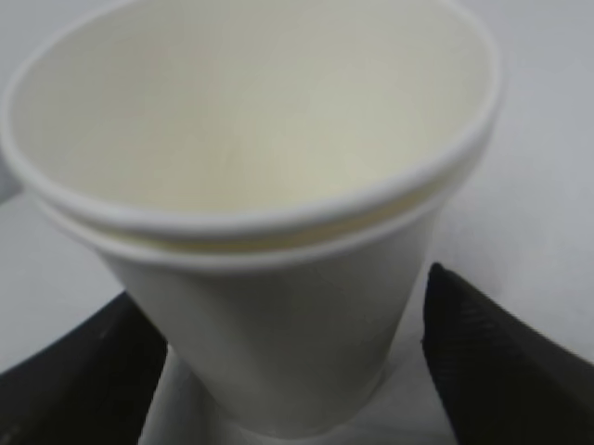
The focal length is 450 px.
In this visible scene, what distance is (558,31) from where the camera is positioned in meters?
0.263

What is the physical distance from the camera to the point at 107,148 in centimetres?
9.3

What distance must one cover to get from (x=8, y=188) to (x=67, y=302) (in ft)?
0.242

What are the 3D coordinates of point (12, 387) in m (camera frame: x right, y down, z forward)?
(-0.043, 0.027, 0.069)

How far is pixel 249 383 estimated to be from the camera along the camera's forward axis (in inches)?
3.76

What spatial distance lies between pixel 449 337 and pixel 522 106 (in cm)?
15.6

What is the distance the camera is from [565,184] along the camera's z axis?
7.02 inches

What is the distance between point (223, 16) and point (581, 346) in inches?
5.18

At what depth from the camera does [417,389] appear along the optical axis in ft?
0.412

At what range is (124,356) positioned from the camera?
89mm

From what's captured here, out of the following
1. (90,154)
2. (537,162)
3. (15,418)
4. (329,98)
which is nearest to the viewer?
(15,418)

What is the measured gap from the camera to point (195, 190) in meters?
0.114

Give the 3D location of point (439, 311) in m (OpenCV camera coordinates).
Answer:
(0.032, 0.024, 0.105)

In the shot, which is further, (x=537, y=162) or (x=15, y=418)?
(x=537, y=162)

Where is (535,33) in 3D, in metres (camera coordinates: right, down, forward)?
(0.135, -0.099, 0.263)

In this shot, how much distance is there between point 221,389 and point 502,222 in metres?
0.115

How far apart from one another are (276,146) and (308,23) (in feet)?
0.104

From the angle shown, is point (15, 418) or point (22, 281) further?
point (22, 281)

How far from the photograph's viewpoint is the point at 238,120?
0.116 metres

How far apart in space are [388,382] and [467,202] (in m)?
0.079

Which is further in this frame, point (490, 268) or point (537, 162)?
point (537, 162)

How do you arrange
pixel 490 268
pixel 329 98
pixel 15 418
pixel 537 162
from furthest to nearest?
pixel 537 162 > pixel 490 268 > pixel 329 98 > pixel 15 418

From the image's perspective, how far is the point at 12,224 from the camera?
0.182 m
